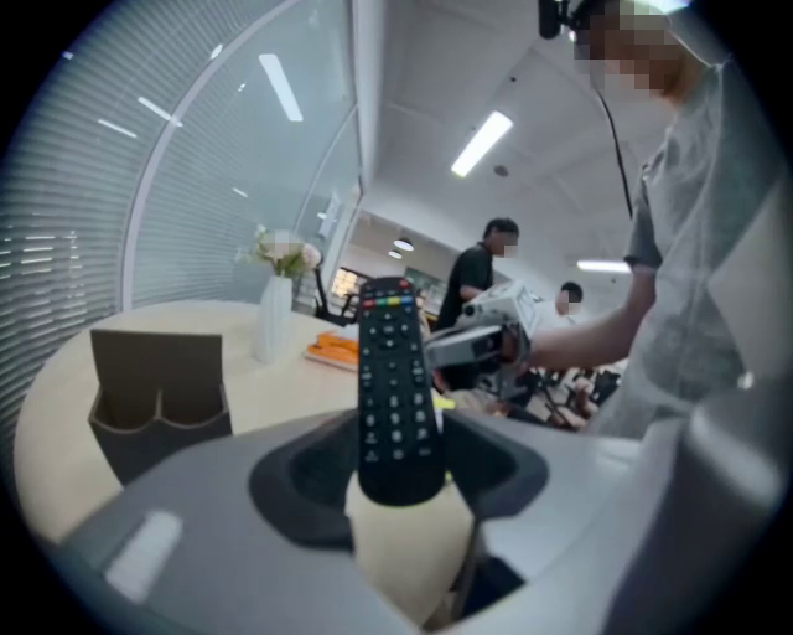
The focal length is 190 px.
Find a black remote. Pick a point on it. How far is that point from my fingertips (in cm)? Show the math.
Where the fingertips would meet: at (411, 403), depth ≈ 11.0 cm
Black remote: at (400, 448), depth ≈ 8.5 cm
Forward = object depth − fingertip depth = 8.5 − 11.0 = -2.5 cm
Right of the fingertips ≈ -0.7 cm
Down from the fingertips ≈ 1.4 cm
Distance = √(forward² + right² + down²) = √((-2.5)² + (-0.7)² + 1.4²) = 2.9 cm
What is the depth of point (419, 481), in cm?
7.8
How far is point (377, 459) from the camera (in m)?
0.082
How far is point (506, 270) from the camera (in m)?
3.606
